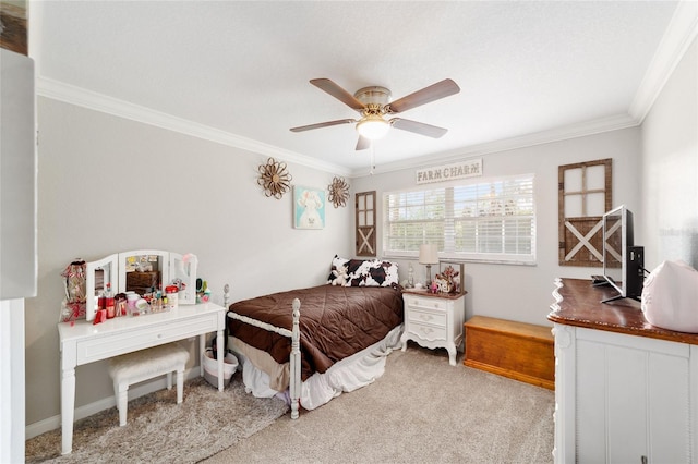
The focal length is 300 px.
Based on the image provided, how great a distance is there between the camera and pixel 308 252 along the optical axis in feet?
13.4

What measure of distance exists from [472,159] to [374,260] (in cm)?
179

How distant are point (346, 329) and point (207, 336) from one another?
1.39 metres

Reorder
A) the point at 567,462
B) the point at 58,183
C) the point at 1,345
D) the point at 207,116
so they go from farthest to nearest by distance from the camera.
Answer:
the point at 207,116 → the point at 58,183 → the point at 567,462 → the point at 1,345

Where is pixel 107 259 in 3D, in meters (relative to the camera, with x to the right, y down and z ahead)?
(-1.86, 0.21, 2.34)

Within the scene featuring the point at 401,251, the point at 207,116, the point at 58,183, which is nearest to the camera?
the point at 58,183

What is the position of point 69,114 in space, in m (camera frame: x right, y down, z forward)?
(-2.08, -0.87, 2.27)

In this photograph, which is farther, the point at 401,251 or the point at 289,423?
the point at 401,251

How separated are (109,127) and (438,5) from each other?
8.43 ft

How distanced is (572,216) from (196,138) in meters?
3.76

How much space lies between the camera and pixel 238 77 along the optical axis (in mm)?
2098

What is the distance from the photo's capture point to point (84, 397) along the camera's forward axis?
230 centimetres

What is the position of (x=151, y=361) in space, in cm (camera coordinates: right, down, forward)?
(-146, 96, 225)

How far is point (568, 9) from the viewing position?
4.92 ft

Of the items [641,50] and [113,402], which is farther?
[113,402]

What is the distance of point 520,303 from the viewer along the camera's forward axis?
3.27m

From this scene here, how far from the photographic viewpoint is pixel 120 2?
1.47 metres

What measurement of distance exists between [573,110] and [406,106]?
1692 mm

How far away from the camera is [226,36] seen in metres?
1.70

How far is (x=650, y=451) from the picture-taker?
4.10 feet

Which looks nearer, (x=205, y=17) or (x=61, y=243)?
(x=205, y=17)

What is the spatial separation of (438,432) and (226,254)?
2483 millimetres

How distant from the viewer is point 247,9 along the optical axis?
151 cm
